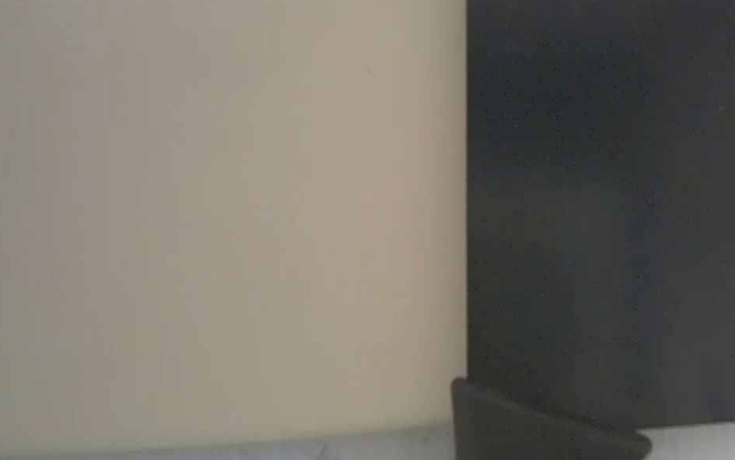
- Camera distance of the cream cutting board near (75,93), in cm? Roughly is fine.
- Estimated at 10 centimetres.
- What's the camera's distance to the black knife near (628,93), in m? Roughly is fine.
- Estimated at 0.10 metres.
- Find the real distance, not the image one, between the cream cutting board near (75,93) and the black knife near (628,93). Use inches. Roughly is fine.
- My estimate is 4 inches.
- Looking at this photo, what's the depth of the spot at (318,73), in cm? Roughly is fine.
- About 10 centimetres from the camera.
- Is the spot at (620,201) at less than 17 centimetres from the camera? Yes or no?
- Yes
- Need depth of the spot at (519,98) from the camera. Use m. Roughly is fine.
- Its depth is about 0.10 metres.
